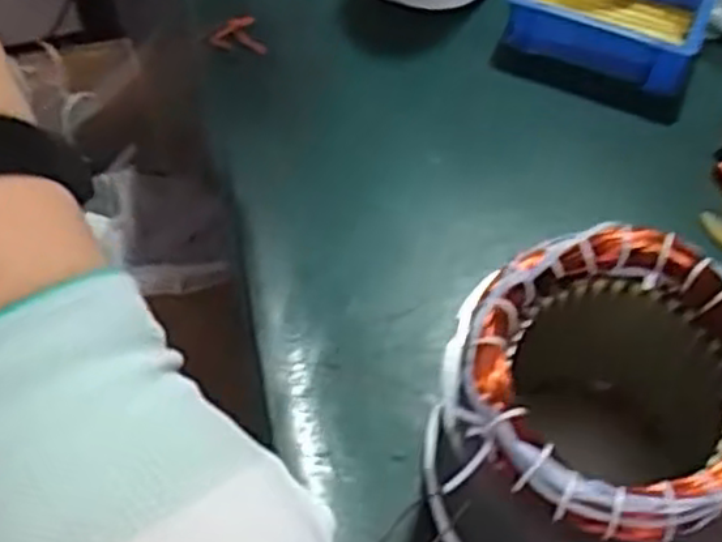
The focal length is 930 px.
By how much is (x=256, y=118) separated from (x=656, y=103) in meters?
0.295

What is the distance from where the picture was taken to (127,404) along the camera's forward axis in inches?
9.65

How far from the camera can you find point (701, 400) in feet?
1.682

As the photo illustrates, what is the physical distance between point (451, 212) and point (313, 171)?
0.339 feet

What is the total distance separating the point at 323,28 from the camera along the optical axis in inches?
28.32

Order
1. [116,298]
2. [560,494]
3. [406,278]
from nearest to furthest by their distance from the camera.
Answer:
1. [116,298]
2. [560,494]
3. [406,278]

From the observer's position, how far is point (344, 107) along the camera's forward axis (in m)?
0.686

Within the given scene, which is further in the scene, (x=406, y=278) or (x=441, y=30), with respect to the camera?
(x=441, y=30)

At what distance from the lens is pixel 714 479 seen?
14.04 inches

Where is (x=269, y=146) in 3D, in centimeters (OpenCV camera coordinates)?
(-6.6, -9.1, 67.8)

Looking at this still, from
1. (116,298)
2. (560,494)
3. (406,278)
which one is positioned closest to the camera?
(116,298)

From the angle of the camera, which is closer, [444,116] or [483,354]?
[483,354]

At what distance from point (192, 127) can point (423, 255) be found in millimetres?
557

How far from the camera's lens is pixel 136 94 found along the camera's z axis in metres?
1.127

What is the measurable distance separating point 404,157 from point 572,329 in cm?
20.6

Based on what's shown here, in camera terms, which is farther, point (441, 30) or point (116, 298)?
point (441, 30)

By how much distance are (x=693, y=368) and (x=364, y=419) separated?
19.4 centimetres

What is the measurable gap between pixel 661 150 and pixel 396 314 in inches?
9.27

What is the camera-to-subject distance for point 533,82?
2.258 ft

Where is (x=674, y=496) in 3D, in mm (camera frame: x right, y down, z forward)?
(121, 87, 354)

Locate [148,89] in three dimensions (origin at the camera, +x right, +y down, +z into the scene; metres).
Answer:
(-0.253, -0.217, 1.117)

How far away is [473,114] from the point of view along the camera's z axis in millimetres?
679

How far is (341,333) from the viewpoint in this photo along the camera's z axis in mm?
589
